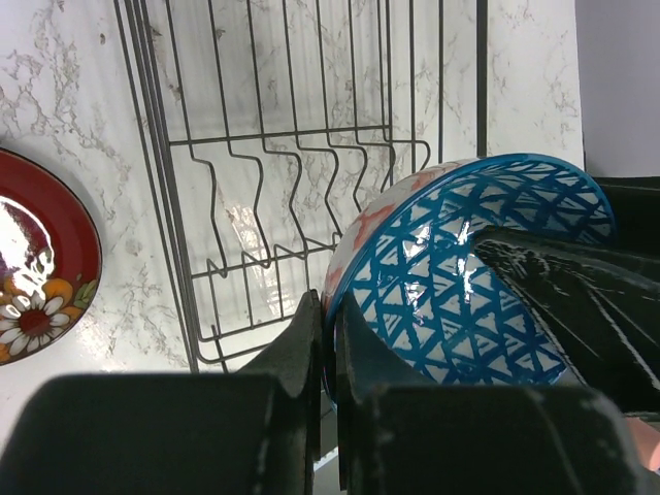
Please give distance of the surface at (x=111, y=207) from the surface at (x=47, y=42). (in mm) A rough figure will do. 119 mm
Does the surface at (x=160, y=354) or the surface at (x=611, y=256) sit farther from the camera? the surface at (x=160, y=354)
Quick sanity check: the surface at (x=535, y=185) more than 100 mm out from the camera? Write 1 for yes and 0 for no. 1
The surface at (x=295, y=204) and the surface at (x=518, y=258): distance (mm)? A rough figure will do. 274 mm
Report the depth value at the surface at (x=295, y=204). (in mm) A rough figure will do. 391 mm
Camera distance of the surface at (x=47, y=42) (mm)? A rough figure will do. 275 mm
Looking at this photo, is the surface at (x=518, y=258) farther from the camera than the surface at (x=111, y=207)? Write 1 for yes and 0 for no. 0
Using depth, how far is the surface at (x=160, y=354) from the surface at (x=535, y=185) (mm)? A rough figure will do. 336 mm
